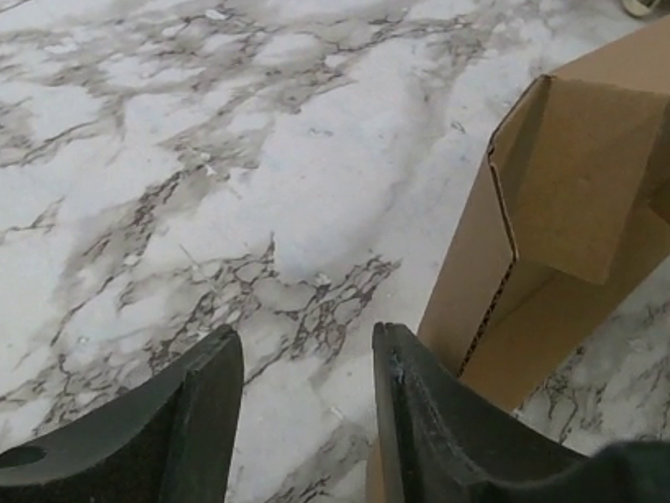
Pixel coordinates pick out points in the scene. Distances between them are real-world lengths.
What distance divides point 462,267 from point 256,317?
0.348 feet

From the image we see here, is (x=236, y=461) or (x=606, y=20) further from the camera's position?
(x=606, y=20)

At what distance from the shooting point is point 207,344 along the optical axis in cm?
12.4

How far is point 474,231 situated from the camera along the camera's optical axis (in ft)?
0.571

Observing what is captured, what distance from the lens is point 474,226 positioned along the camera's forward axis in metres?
0.174

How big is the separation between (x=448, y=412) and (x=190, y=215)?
210mm

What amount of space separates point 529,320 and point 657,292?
96 mm

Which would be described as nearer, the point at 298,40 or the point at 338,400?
the point at 338,400

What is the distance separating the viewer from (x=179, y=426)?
8.9cm

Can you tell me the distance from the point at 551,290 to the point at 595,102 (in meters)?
0.127

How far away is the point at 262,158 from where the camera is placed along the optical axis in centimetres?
30.9

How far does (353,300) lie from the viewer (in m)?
0.273

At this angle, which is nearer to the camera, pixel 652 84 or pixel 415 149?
pixel 652 84

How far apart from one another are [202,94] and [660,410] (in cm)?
26.0

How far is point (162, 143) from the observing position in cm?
30.2

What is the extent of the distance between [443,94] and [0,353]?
0.260 metres

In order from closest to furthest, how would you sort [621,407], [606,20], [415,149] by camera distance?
[621,407] → [415,149] → [606,20]

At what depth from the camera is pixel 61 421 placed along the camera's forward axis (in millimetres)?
220

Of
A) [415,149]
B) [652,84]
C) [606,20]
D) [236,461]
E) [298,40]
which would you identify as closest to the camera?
[652,84]

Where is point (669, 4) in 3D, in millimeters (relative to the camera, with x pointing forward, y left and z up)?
(469, -246, 182)

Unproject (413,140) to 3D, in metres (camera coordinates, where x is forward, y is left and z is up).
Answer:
(0.339, -0.041, 0.058)

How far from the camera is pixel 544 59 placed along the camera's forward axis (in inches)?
16.02

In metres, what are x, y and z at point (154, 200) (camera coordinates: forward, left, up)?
(0.282, 0.079, 0.022)
